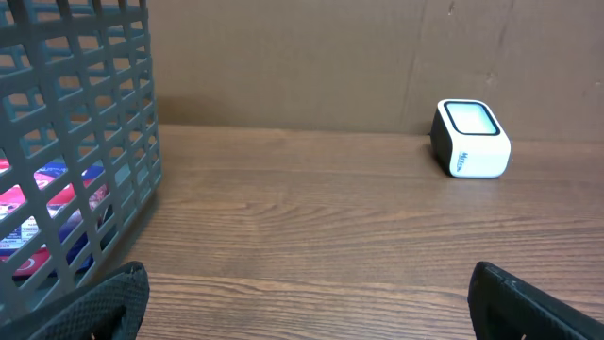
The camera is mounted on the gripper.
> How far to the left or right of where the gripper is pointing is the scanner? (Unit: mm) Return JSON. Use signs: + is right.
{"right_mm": 248}
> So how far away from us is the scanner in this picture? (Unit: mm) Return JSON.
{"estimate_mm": 455}
